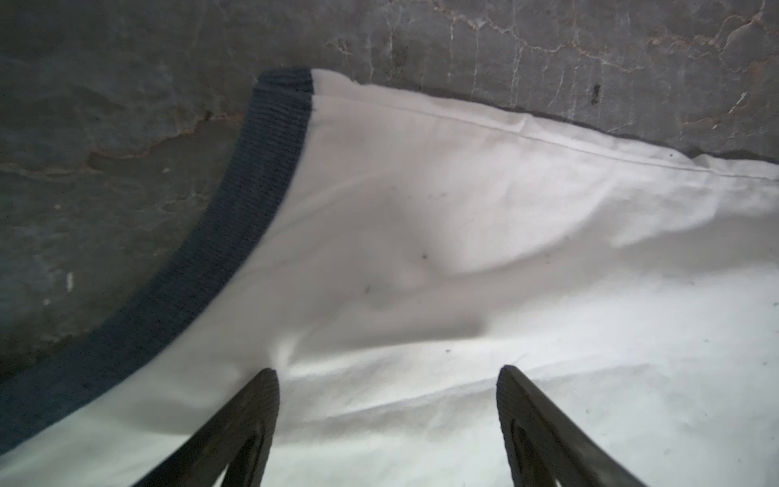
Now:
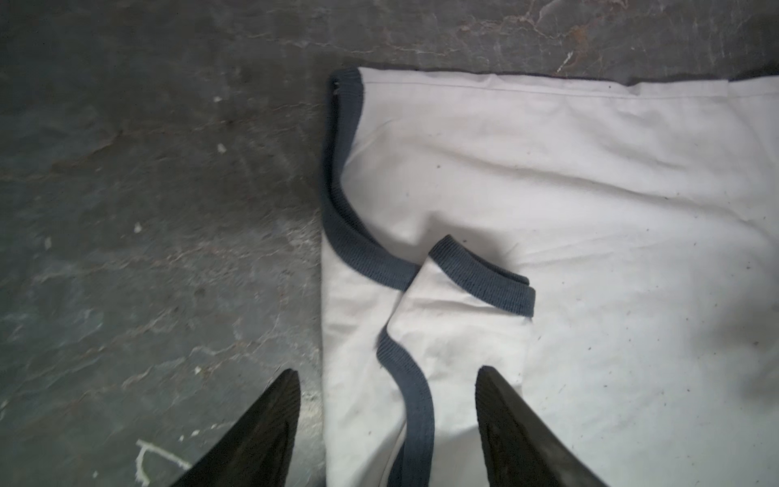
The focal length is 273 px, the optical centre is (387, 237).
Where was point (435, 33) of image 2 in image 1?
[625, 42]
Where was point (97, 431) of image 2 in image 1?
out of view
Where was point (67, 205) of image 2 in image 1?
[110, 223]
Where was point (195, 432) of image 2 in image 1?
out of view
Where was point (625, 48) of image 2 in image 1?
out of view
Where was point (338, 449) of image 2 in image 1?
out of view
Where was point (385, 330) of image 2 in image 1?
hidden
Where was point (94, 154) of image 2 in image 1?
[163, 143]
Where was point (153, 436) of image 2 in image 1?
out of view
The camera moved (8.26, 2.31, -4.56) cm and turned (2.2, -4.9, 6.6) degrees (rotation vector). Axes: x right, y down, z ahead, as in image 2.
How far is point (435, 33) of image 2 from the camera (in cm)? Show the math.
Match in image 1: (625, 42)
Lens distortion: small, but non-square pixels can throw off triangulation
Depth by eye ~ 16.7 cm
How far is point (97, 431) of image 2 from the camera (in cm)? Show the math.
Match in image 1: out of view, so can't triangulate
Depth by eye ~ 14.3 cm
